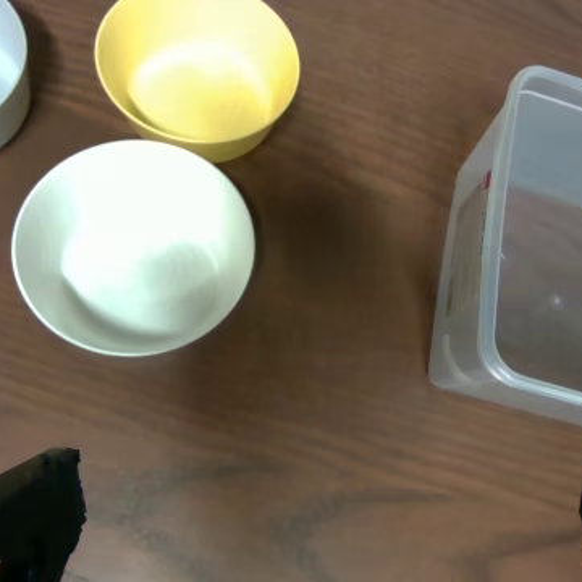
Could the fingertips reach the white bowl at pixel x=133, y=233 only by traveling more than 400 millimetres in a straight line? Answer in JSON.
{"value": false}

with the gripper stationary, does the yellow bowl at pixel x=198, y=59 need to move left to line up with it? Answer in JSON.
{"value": false}

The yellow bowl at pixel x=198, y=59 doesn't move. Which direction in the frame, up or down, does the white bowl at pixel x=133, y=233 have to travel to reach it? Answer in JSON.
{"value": "up"}

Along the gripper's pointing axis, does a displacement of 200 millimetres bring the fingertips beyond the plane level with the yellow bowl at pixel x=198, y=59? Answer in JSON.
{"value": false}

